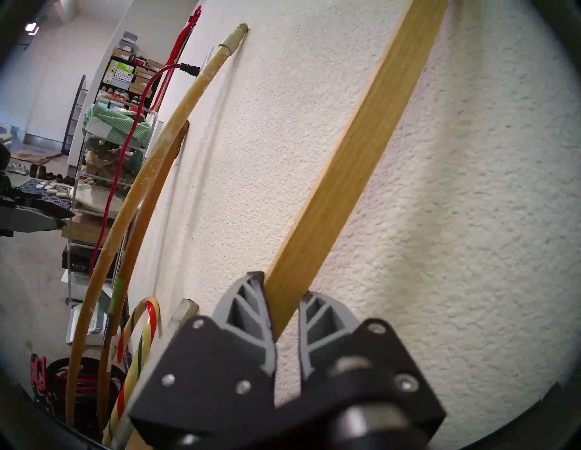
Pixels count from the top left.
The depth of the point at x=255, y=233 is 22.2 centimetres.
Depth-wise, of the thin square pale-wood stick @ x=362, y=157 and the point at x=166, y=106, the nearer is the thin square pale-wood stick @ x=362, y=157.
Between the point at x=98, y=217 and the point at x=145, y=316, the one more in the foreground is the point at x=145, y=316.
The distance between the lens and the point at x=100, y=403 is 40.2 centimetres.
Comparing how far the point at x=498, y=305 and the point at x=285, y=395 are from the camera, the nearer is the point at x=498, y=305.
